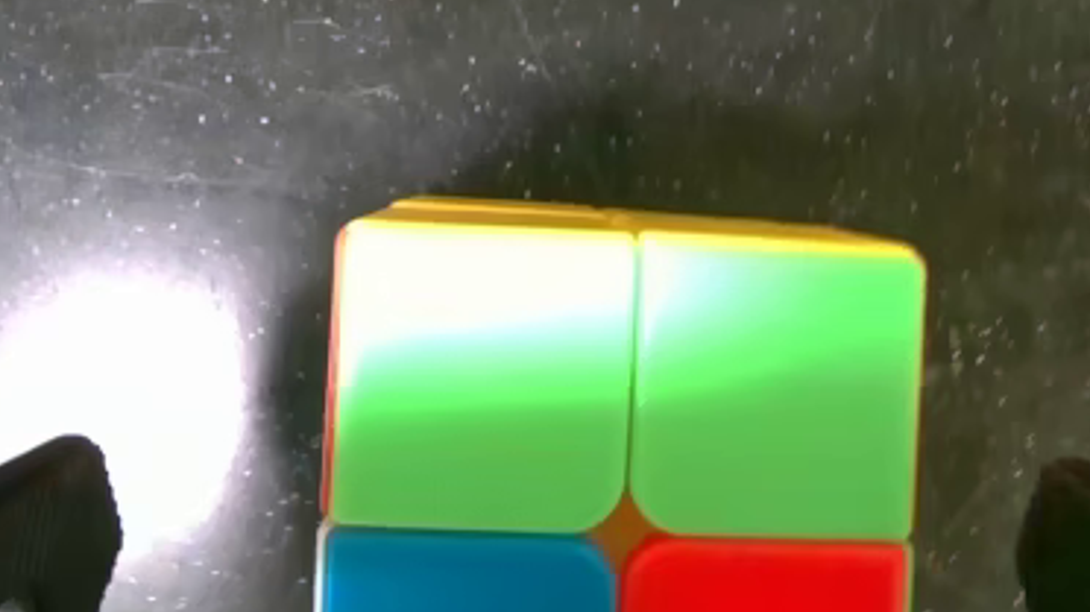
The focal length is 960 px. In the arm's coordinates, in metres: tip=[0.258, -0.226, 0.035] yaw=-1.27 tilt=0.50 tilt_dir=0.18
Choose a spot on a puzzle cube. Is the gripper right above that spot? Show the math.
Puzzle cube: at (622, 472)
Going straight down, the gripper lands at: (572, 467)
Gap right in the picture ≈ 0.003 m
Gap up in the picture ≈ 0.006 m
Picture right, in the arm's axes = (cos(yaw), sin(yaw)) = (cos(-1.27), sin(-1.27)) = (0.296, -0.955)
Picture up, in the arm's axes = (-sin(yaw), cos(yaw)) = (0.955, 0.296)
Move = gap right × picture right + gap up × picture up = 0.003 × (0.296, -0.955) + 0.006 × (0.955, 0.296) = (0.007, -0.001) m
Goal = tip + move = (0.258, -0.226) + (0.007, -0.001) = (0.265, -0.227) m
Distance to move = √(0.007² + (-0.001)²) = 0.007 m
Lined up (within 0.02 m)? 0.007 < 0.02, so yes
